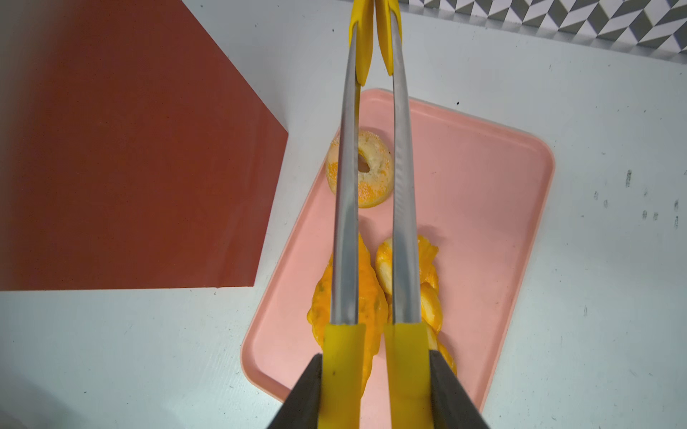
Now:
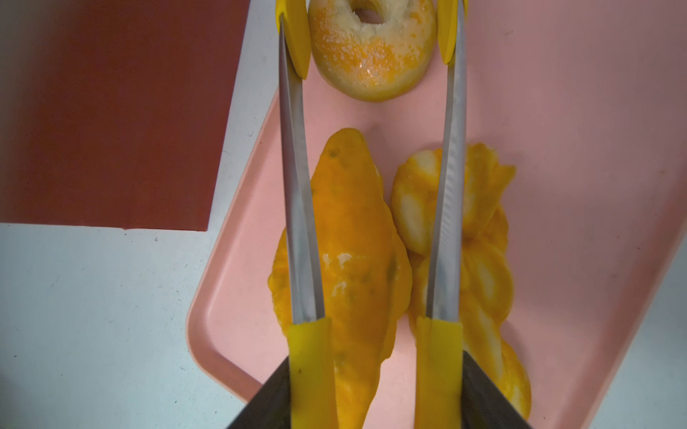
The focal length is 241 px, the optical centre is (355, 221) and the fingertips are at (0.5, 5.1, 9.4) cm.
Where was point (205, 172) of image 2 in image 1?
[257, 248]
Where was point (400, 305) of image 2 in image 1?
[382, 324]
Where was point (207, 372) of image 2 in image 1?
[254, 383]
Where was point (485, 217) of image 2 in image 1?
[425, 273]
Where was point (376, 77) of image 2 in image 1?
[363, 198]
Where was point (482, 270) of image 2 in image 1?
[425, 303]
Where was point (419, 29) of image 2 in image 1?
[385, 178]
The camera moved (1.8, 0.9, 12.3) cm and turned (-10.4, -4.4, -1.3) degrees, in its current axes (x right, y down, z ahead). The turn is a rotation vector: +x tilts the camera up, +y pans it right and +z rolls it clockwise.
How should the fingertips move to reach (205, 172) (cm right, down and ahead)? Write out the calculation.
Same point in image 1: (257, 248)
Lens distortion: small
Corrected for the turn = (257, 248) rotated by (10.4, 4.4, 1.3) degrees = (278, 202)
Disparity in x = 278 - 205 = 73 px
Pixels from centre = 278 - 355 = -77 px
Depth = (focal length * move right - pixels from centre * move ahead) / disparity = (241 * 1.8 - (-77) * 12.3) / 73 = (433.8 - (-947.1)) / 73 = 1380.9 / 73 = 18.9 cm
Right of the camera: about -11.9 cm
Down from the camera: about -3.7 cm
From the fingertips = (right, down, depth) - fingertips = (-11.9, -3.7, 18.9) - (0.5, 5.1, 9.4) = (-12.4, -8.8, 9.5) cm
Would the fingertips close on that exact spot? no
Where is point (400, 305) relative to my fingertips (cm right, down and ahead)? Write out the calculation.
Same point in image 1: (382, 324)
Lens distortion: small, but non-square pixels can throw off triangulation
Depth by eye: about 13.0 cm
Right of the camera: about 2.4 cm
Down from the camera: about 4.2 cm
From the fingertips = (right, down, depth) - fingertips = (2.4, 4.2, 13.0) - (0.5, 5.1, 9.4) = (1.9, -0.9, 3.6) cm
Would the fingertips close on that exact spot? no
